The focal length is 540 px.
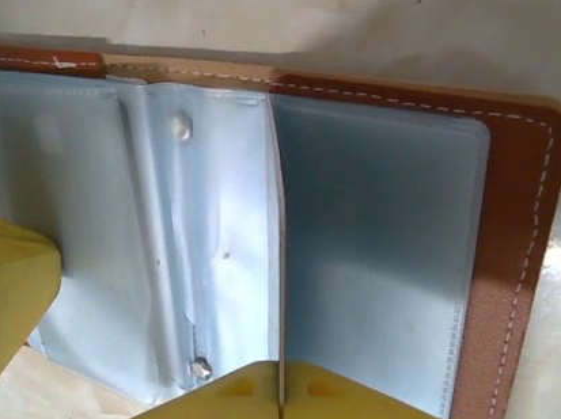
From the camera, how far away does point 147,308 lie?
14.9cm

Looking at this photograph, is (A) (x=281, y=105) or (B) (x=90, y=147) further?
(B) (x=90, y=147)

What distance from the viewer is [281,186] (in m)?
0.118

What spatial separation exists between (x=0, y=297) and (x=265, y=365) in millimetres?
74

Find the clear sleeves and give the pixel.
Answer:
[375,237]

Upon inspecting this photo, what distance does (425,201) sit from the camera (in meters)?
0.109

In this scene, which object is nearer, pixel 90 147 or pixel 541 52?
pixel 541 52

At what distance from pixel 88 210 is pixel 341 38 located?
0.082 metres

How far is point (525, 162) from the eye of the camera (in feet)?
0.327

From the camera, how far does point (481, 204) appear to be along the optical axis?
4.15 inches

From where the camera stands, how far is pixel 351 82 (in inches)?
4.19

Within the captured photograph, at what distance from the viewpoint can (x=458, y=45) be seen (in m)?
0.098

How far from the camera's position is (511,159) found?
100mm

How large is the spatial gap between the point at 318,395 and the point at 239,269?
57mm

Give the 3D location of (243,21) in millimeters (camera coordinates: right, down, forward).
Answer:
(-8, -40, 112)

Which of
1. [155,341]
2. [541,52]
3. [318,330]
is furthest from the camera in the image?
[155,341]

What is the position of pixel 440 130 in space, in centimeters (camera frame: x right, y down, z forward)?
(3.1, -1.5, 10.2)

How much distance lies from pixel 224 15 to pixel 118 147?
42 millimetres
